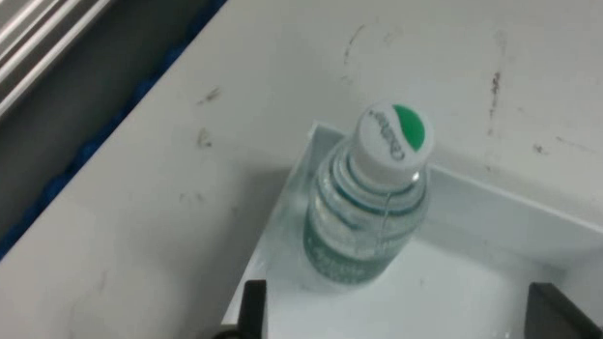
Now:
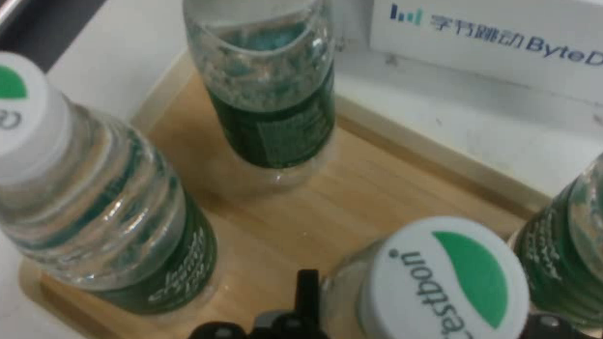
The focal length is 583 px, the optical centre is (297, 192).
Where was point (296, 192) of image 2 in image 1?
out of view
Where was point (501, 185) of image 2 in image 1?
out of view
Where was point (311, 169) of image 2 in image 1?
out of view
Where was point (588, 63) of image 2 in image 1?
out of view
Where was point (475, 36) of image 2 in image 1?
out of view
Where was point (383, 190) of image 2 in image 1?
out of view
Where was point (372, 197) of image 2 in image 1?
out of view
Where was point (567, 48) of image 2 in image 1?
out of view
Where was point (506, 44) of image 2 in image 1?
out of view
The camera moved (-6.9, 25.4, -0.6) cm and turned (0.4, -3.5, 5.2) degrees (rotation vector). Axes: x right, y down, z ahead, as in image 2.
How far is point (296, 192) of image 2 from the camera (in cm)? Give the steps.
In image 1: out of view, so can't triangulate
Depth by eye ≈ 33.6 cm
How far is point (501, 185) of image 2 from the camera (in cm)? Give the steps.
In image 1: out of view, so can't triangulate
Depth by eye ≈ 32.8 cm
